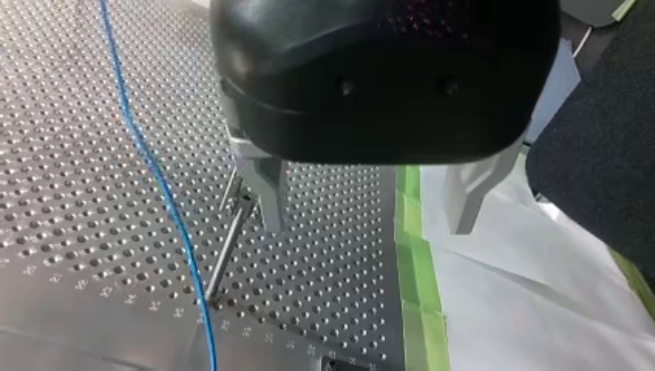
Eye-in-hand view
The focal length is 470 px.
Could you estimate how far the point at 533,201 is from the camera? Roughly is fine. about 89 cm
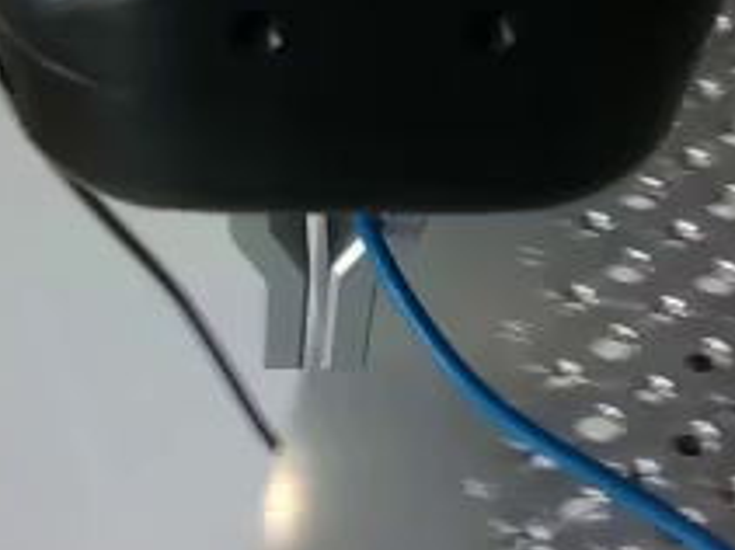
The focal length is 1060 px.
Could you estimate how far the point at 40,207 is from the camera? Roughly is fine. about 31 cm
